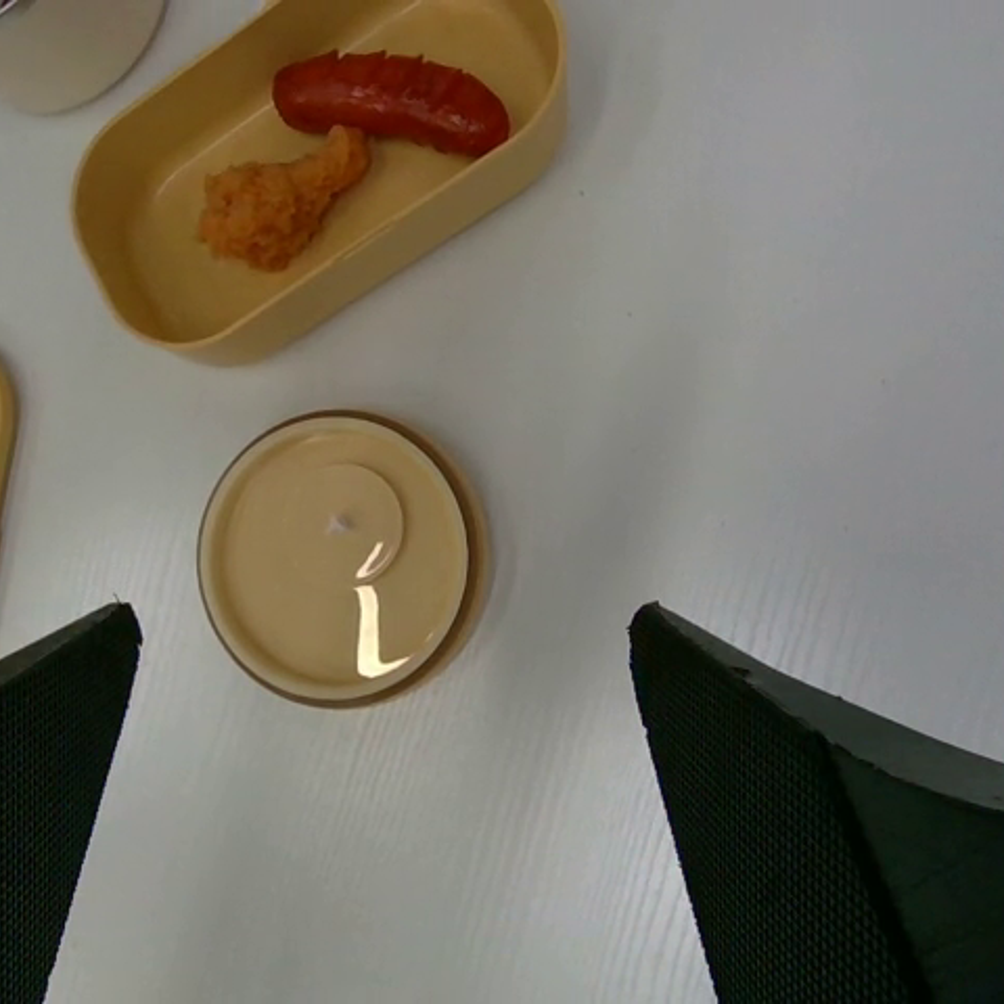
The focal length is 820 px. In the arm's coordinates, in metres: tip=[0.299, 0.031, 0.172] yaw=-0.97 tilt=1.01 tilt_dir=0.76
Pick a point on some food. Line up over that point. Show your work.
Food: pixel (262, 214)
Where the gripper would land: (485, 612)
Offset right in the image ≈ -0.076 m
Offset up in the image ≈ 0.143 m
Image right, in the arm's axes = (cos(yaw), sin(yaw)) = (cos(-0.97), sin(-0.97)) = (0.565, -0.825)
Image up, in the arm's axes = (-sin(yaw), cos(yaw)) = (0.825, 0.565)
Move = offset right * image right + offset up * image up = -0.076 * (0.565, -0.825) + 0.143 * (0.825, 0.565) = (0.075, 0.143) m
Goal = tip + move = (0.299, 0.031) + (0.075, 0.143) = (0.374, 0.174) m
Length of the move = sqrt(0.075^2 + 0.143^2) = 0.161 m
Lined up already (within 0.02 m)? 0.161 >= 0.02, so no
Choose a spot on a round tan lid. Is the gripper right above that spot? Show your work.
Round tan lid: pixel (341, 534)
Where the gripper would land: (485, 612)
Offset right in the image ≈ -0.052 m
Offset up in the image ≈ 0.028 m
Image right, in the arm's axes = (cos(yaw), sin(yaw)) = (cos(-0.97), sin(-0.97)) = (0.565, -0.825)
Image up, in the arm's axes = (-sin(yaw), cos(yaw)) = (0.825, 0.565)
Move = offset right * image right + offset up * image up = -0.052 * (0.565, -0.825) + 0.028 * (0.825, 0.565) = (-0.006, 0.059) m
Goal = tip + move = (0.299, 0.031) + (-0.006, 0.059) = (0.293, 0.090) m
Length of the move = sqrt((-0.006)^2 + 0.059^2) = 0.059 m
Lined up (within 0.02 m)? 0.059 >= 0.02, so no
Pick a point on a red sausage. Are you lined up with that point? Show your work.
Red sausage: pixel (438, 105)
Where the gripper would land: (485, 612)
Offset right in the image ≈ -0.012 m
Offset up in the image ≈ 0.179 m
Image right, in the arm's axes = (cos(yaw), sin(yaw)) = (cos(-0.97), sin(-0.97)) = (0.565, -0.825)
Image up, in the arm's axes = (-sin(yaw), cos(yaw)) = (0.825, 0.565)
Move = offset right * image right + offset up * image up = -0.012 * (0.565, -0.825) + 0.179 * (0.825, 0.565) = (0.141, 0.111) m
Goal = tip + move = (0.299, 0.031) + (0.141, 0.111) = (0.440, 0.142) m
Length of the move = sqrt(0.141^2 + 0.111^2) = 0.179 m
Lined up (within 0.02 m)? 0.179 >= 0.02, so no
